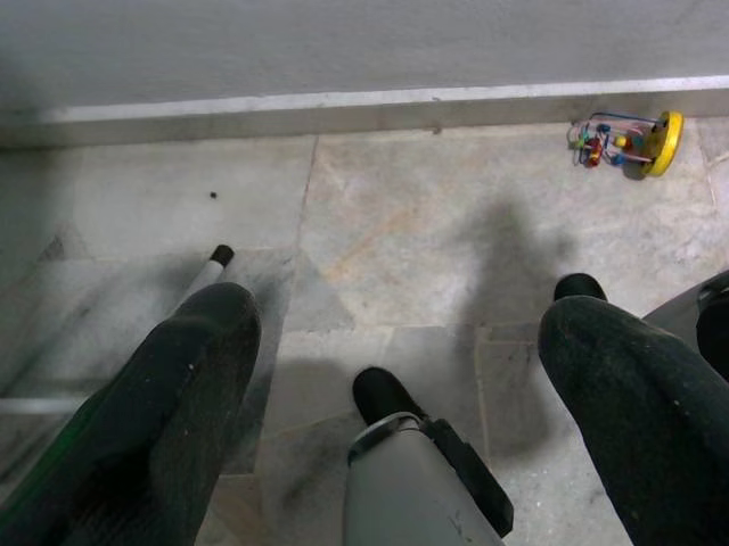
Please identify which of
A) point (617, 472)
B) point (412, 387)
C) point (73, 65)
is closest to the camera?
point (617, 472)

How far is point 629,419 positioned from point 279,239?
2.072 feet

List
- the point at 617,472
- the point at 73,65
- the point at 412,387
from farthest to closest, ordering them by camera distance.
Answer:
1. the point at 412,387
2. the point at 73,65
3. the point at 617,472

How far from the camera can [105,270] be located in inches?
26.93

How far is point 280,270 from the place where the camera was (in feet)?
2.20

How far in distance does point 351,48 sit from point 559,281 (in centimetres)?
41.5

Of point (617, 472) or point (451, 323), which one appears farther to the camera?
point (451, 323)

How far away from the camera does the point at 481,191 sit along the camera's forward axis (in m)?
0.67

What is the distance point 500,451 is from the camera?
0.63 m

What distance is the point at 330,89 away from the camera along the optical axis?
0.59 metres

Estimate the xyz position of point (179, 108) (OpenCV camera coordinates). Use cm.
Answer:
(-25.6, -21.8, 60.9)

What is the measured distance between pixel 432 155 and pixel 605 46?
0.25 m

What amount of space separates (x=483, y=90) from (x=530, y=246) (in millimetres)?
224

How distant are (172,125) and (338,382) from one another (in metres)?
0.43

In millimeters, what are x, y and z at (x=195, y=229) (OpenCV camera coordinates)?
(-261, -64, 682)

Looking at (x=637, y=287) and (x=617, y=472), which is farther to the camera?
(x=637, y=287)

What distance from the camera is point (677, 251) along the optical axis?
0.65 m

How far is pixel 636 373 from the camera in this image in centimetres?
7.0

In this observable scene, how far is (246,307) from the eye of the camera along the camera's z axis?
0.09 metres

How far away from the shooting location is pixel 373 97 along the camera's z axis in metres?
0.60

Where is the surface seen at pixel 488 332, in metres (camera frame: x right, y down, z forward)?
(0.164, 0.085, 0.649)

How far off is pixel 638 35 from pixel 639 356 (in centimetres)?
56.1

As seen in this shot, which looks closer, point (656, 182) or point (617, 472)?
point (617, 472)
